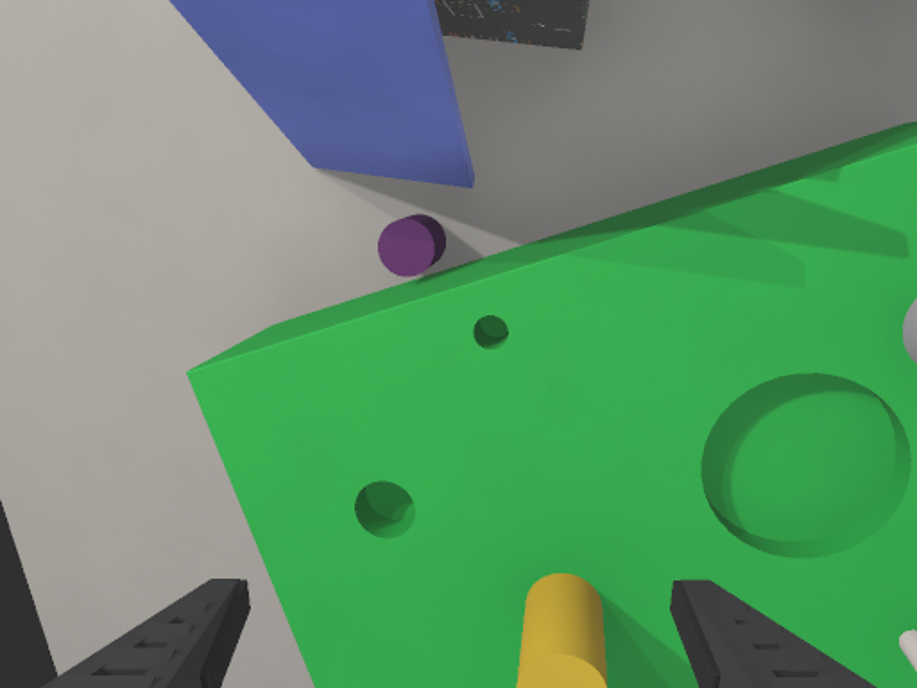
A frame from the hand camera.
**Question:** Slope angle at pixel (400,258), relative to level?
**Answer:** roughly 0 deg

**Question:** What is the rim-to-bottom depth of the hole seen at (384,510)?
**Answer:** roughly 0.01 m

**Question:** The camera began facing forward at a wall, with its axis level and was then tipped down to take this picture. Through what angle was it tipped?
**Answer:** roughly 74 deg

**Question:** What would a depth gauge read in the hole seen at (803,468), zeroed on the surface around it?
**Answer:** roughly 0.01 m

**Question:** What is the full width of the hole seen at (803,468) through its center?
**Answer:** roughly 0.05 m

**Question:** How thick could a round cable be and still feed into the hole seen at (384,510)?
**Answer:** roughly 0.02 m

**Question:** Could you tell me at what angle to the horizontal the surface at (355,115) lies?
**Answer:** roughly 70 deg

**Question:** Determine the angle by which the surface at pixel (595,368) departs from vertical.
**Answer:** roughly 90 deg

